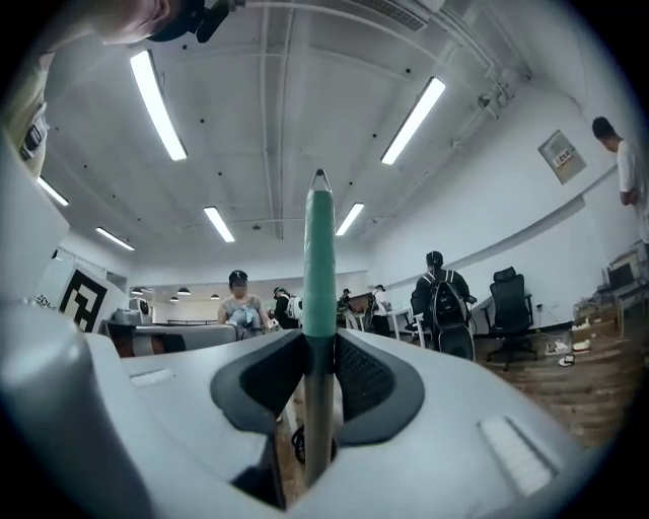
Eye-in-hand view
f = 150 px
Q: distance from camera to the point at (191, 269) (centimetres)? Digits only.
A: 394.1
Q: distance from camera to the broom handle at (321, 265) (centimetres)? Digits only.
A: 9.8
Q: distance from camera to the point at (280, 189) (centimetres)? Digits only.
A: 287.0
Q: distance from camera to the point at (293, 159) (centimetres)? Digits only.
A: 237.0
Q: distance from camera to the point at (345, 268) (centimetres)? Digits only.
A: 506.1
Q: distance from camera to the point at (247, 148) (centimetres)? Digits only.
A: 204.6
